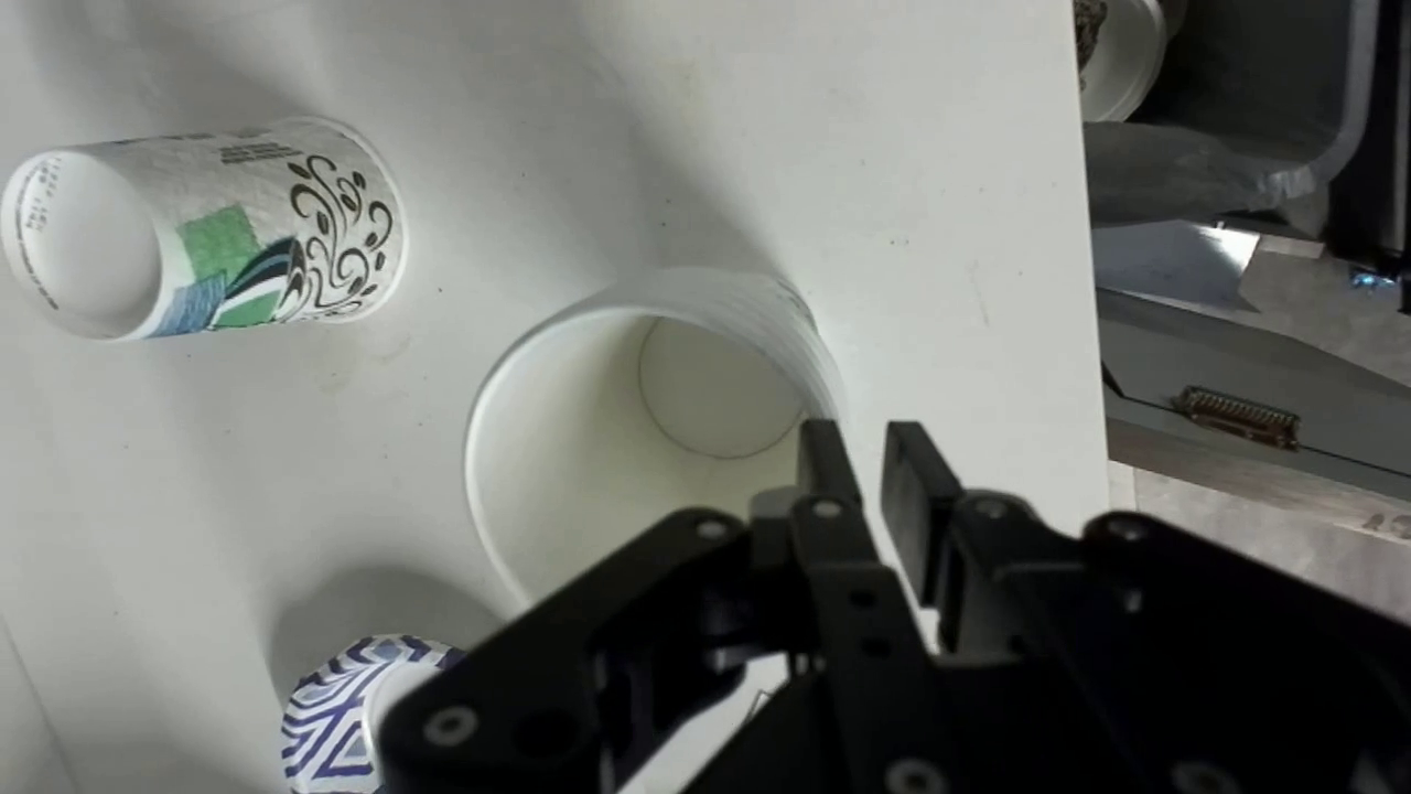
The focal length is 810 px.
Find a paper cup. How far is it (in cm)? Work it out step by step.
Position in the image: (213, 229)
Edges: (194, 135), (211, 328)
Size in pixels = √((211 − 194)² + (328 − 135)²) = 194 px
Real size ≈ 6.7 cm
Depth = focal length × real size ÷ size in pixels = 810 × 6.7 ÷ 194 = 28.0 cm
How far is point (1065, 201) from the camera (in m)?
0.301
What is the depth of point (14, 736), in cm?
46.4
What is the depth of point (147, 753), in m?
0.473
